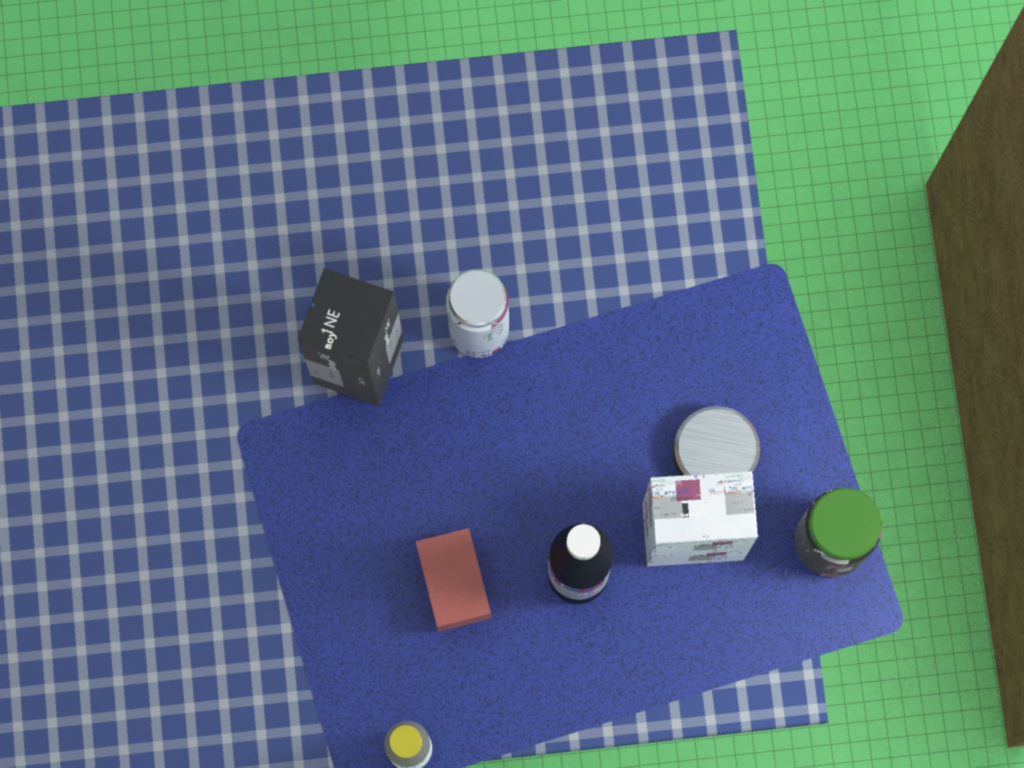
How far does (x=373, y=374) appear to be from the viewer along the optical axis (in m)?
2.536

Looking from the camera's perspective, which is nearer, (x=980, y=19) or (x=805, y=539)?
(x=805, y=539)

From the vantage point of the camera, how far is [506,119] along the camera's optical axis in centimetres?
273.1

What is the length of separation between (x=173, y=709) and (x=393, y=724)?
21.8 cm

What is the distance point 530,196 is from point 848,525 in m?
0.485

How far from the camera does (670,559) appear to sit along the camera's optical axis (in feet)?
8.517

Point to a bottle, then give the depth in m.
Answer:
[579,563], 2.446 m

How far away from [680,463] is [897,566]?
84.0 cm

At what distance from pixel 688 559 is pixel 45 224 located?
2.431ft

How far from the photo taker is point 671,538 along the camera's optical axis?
8.136 feet

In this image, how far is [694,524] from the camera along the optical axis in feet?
8.145

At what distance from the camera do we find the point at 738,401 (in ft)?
8.761

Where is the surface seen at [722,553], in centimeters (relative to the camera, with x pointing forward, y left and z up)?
(257.7, -20.5, -16.5)

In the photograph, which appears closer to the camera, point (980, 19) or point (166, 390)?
point (166, 390)

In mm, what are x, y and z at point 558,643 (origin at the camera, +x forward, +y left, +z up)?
(2621, -46, -257)

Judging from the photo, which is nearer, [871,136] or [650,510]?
[650,510]

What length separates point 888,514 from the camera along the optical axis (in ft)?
11.141

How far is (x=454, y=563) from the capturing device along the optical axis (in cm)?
259.4
